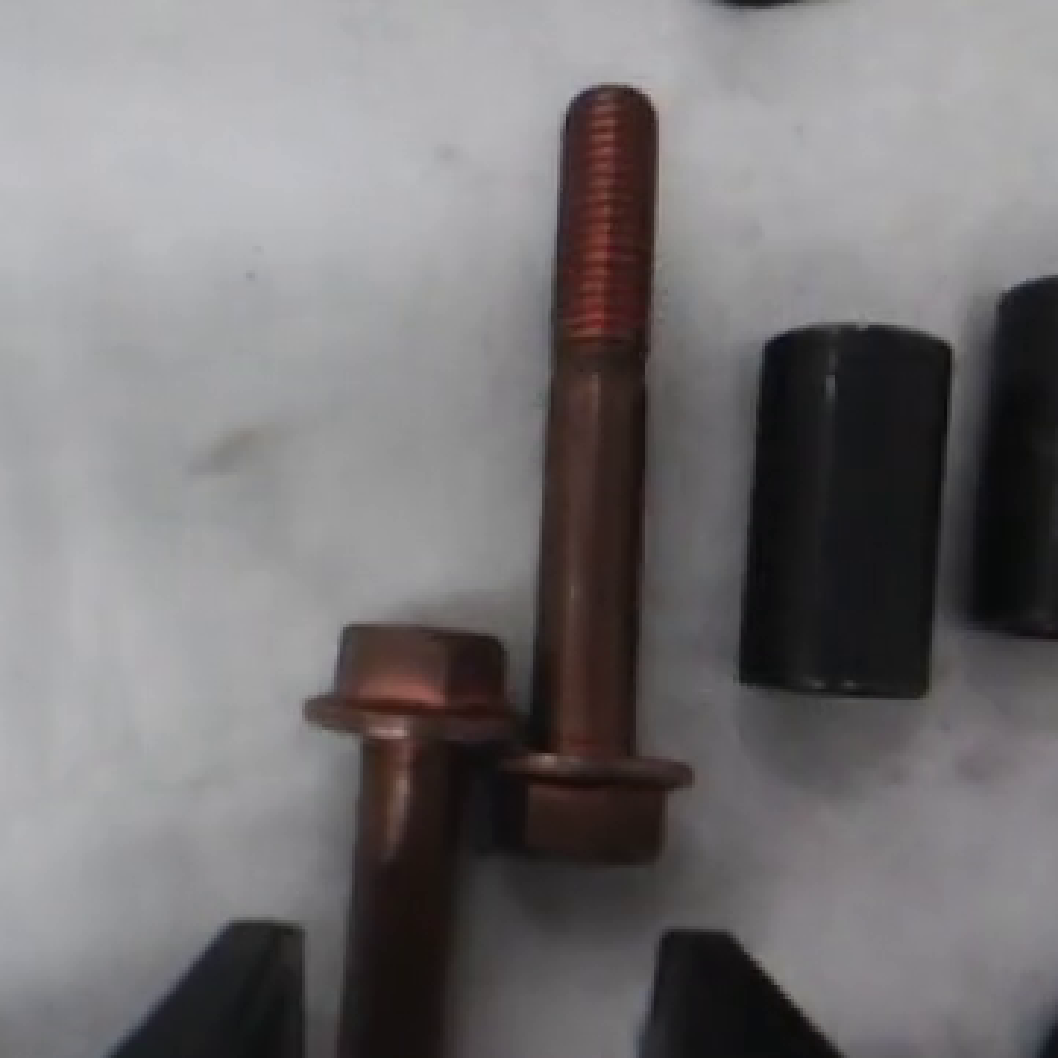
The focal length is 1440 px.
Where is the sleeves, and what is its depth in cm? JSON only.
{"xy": [848, 514], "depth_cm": 13.6}
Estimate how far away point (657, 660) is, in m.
0.147
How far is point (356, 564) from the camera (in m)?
0.143
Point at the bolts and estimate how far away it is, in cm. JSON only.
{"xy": [593, 470], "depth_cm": 13.7}
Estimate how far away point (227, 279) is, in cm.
14.2
